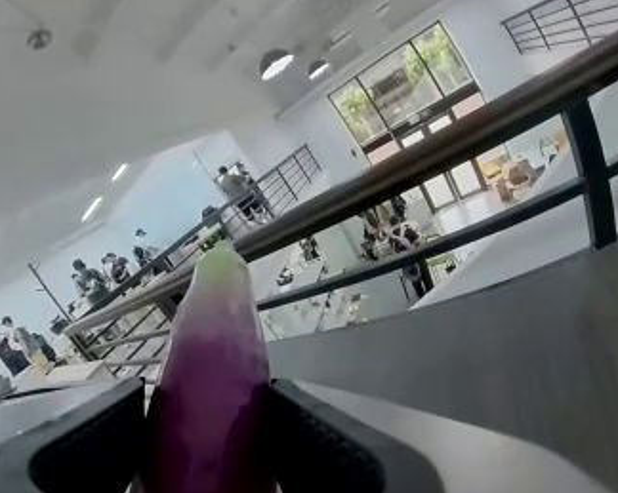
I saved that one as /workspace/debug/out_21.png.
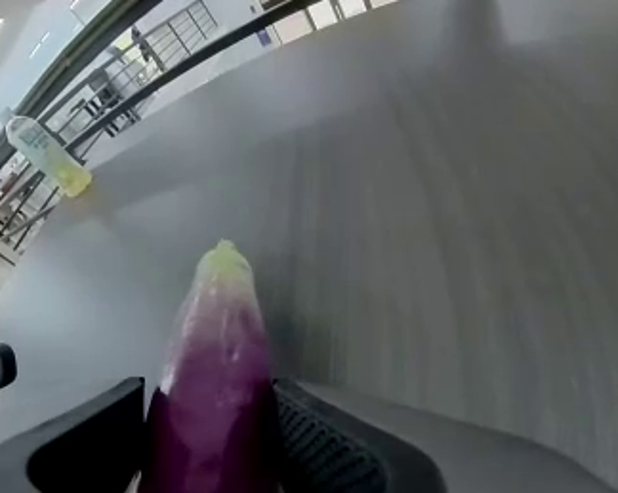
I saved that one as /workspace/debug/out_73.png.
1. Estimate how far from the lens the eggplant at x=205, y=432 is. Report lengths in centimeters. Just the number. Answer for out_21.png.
8.7
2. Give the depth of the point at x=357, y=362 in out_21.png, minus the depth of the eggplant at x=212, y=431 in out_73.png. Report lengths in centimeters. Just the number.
49.5
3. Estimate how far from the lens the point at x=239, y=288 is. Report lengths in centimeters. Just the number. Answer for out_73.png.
11.4
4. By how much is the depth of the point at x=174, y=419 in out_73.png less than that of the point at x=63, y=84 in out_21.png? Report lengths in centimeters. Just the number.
198.5
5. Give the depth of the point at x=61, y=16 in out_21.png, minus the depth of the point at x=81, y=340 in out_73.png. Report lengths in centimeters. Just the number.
140.5
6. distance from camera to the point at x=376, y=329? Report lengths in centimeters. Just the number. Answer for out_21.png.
63.5
